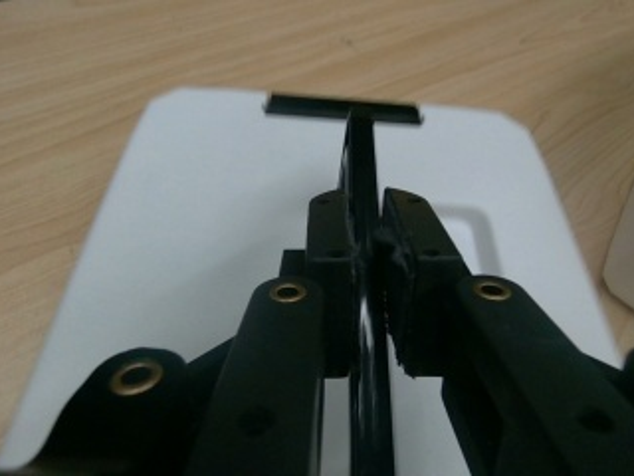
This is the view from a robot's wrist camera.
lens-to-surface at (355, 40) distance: 12 in.
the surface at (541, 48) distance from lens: 13 in.
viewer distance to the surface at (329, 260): 3 in.
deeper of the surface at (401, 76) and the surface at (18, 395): The surface at (401, 76).
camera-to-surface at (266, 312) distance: 3 in.
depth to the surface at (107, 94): 10 in.
